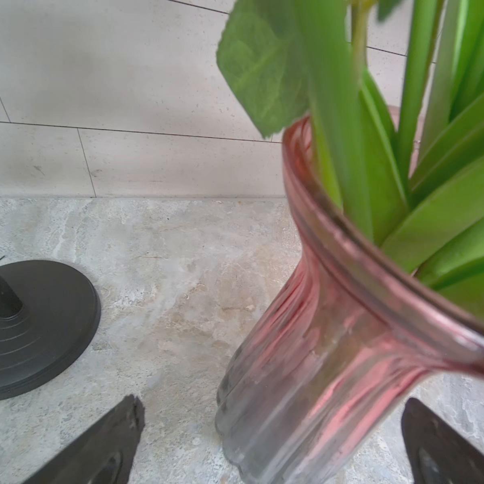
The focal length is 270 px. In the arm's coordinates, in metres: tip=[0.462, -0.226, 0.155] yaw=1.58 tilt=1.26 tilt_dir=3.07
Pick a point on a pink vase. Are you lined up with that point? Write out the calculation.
Pink vase: pixel (296, 397)
Going straight down, the gripper lands at: (234, 466)
Offset right in the image ≈ 0.017 m
Offset up in the image ≈ 0.011 m
Image right, in the arm's axes = (cos(yaw), sin(yaw)) = (cos(1.58), sin(1.58)) = (-0.009, 1.000)
Image up, in the arm's axes = (-sin(yaw), cos(yaw)) = (-1.000, -0.009)
Move = offset right × image right + offset up × image up = 0.017 × (-0.009, 1.000) + 0.011 × (-1.000, -0.009) = (-0.011, 0.017) m
Target = tip + move = (0.462, -0.226) + (-0.011, 0.017) = (0.451, -0.209) m
Distance to move = √((-0.011)² + 0.017²) = 0.02025 m
Lined up (within 0.02 m)? 0.02025 ≥ 0.02, so no
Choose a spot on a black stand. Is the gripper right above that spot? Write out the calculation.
Black stand: pixel (11, 326)
Going straight down, the gripper lands at: (234, 466)
Offset right in the image ≈ -0.179 m
Offset up in the image ≈ 0.079 m
Image right, in the arm's axes = (cos(yaw), sin(yaw)) = (cos(1.58), sin(1.58)) = (-0.009, 1.000)
Image up, in the arm's axes = (-sin(yaw), cos(yaw)) = (-1.000, -0.009)
Move = offset right × image right + offset up × image up = -0.179 × (-0.009, 1.000) + 0.079 × (-1.000, -0.009) = (-0.077, -0.180) m
Target = tip + move = (0.462, -0.226) + (-0.077, -0.180) = (0.385, -0.406) m
Distance to move = √((-0.077)² + (-0.180)²) = 0.196 m
Lined up (within 0.02 m)? 0.196 ≥ 0.02, so no
